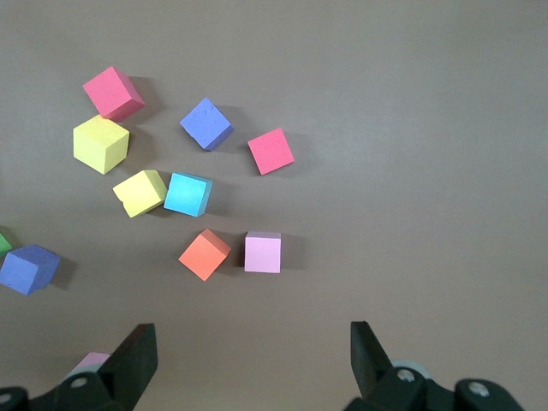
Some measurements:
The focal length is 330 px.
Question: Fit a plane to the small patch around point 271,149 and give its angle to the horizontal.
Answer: ~1 deg.

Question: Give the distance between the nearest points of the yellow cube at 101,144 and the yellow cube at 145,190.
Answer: ~2.8 cm.

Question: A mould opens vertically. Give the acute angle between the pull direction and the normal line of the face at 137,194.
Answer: ~0 deg.

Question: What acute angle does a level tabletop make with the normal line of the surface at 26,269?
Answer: ~90 deg.

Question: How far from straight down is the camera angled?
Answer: ~6 deg.

